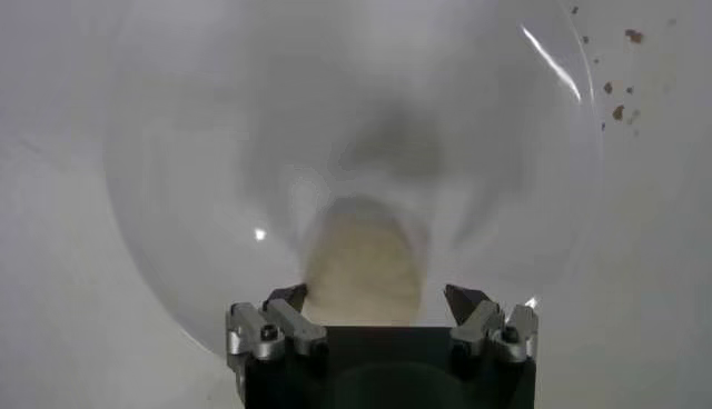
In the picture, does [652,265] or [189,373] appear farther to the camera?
[652,265]

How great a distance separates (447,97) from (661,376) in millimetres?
299

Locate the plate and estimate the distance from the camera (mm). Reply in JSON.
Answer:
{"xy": [199, 145], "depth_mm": 230}

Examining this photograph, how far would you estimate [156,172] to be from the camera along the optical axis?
8.78 inches

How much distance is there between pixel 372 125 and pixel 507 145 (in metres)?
0.098

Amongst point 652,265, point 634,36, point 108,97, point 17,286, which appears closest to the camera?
point 108,97

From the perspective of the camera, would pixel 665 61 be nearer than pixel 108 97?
No

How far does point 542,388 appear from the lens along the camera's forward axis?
291 millimetres

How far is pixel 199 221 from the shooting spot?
235 mm

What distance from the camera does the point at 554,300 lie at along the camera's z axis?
11.11 inches

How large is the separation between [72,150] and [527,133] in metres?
0.303

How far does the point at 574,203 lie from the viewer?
26.9 centimetres

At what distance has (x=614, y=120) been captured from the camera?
271 mm

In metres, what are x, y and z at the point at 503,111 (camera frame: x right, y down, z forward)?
(0.100, -0.066, 0.254)

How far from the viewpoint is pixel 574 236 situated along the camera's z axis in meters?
0.274

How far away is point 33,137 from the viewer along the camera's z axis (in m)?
0.225

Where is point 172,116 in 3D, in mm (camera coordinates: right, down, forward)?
(-115, -55, 223)

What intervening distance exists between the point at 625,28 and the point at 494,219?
0.169 m
